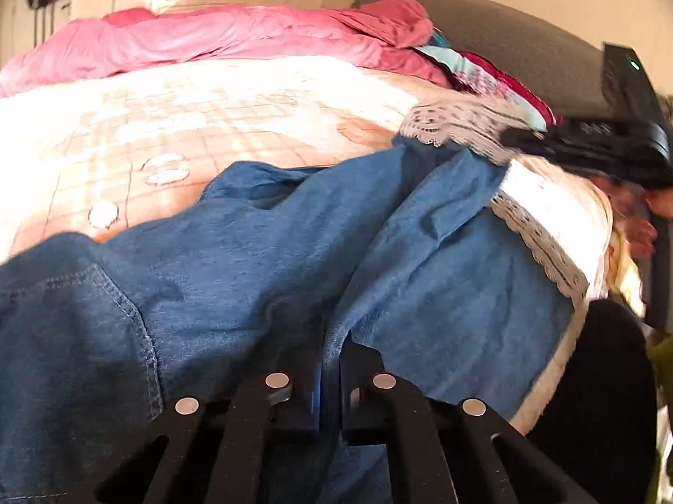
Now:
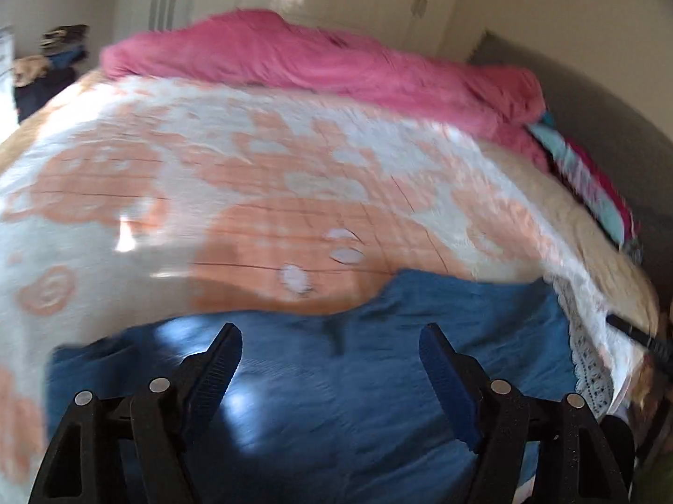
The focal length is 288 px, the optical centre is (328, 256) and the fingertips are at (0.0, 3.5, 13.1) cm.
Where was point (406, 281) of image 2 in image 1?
[231, 175]
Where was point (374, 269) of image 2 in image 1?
[200, 180]
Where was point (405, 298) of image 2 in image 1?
[224, 194]
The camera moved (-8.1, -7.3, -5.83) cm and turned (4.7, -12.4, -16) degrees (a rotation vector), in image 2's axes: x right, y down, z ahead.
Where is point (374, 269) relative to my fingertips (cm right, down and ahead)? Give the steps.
In image 1: (200, 180)
Lens distortion: too large to triangulate
Depth by eye ≈ 28.0 cm
Right of the camera = (x - centre x) × depth / focal length = (374 - 328) × 28.0 / 288 = 4.5 cm
Down from the camera = (y - centre y) × depth / focal length = (269 - 256) × 28.0 / 288 = 1.3 cm
From the fingertips = (right, down, depth) - fingertips = (4.5, 1.3, 28.0) - (0.0, 3.5, 13.1) = (4.5, -2.2, 14.9) cm
Between the fingers? no
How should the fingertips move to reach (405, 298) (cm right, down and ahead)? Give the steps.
In image 1: (224, 194)
Lens distortion: small
With the camera's turn undone = (224, 194) rotated by (-4.7, 12.4, 16) degrees = (307, 204)
Shift in x = 307 - 405 = -98 px
Pixels from centre = 307 - 328 = -21 px
Depth = (focal length × move right - pixels from centre × move ahead) / shift = (288 × (-8.1) - (-21) × (-5.83)) / (-98) = (-2332.8 - 122.43) / (-98) = -2455.23 / (-98) = 25.1 cm
Right of the camera ≈ 6.8 cm
Down from the camera ≈ 3.8 cm
From the fingertips = (right, down, depth) - fingertips = (6.8, 3.8, 25.1) - (0.0, 3.5, 13.1) = (6.8, 0.3, 12.0) cm
Between the fingers? no
